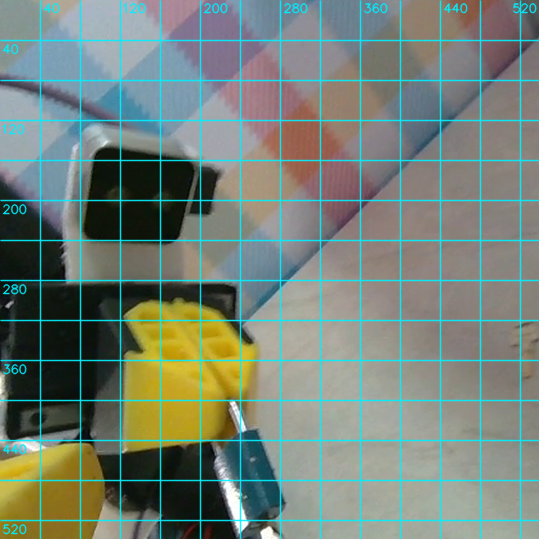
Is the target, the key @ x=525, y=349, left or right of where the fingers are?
right

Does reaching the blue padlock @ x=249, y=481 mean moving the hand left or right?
left

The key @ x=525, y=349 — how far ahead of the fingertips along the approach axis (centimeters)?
approximately 25.1 centimeters

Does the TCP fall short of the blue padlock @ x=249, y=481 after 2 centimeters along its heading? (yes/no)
yes

